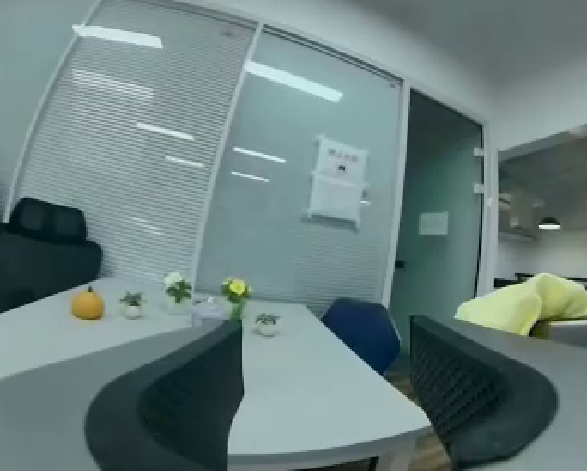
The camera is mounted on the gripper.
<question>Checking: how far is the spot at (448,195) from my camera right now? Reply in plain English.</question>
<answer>About 6.8 feet from the camera.</answer>
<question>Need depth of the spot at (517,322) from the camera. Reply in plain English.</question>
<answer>I'd say 0.5 feet.</answer>
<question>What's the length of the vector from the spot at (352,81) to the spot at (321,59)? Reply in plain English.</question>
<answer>approx 0.9 feet</answer>
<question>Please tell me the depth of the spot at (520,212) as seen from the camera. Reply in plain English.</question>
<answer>I'd say 7.8 feet.</answer>
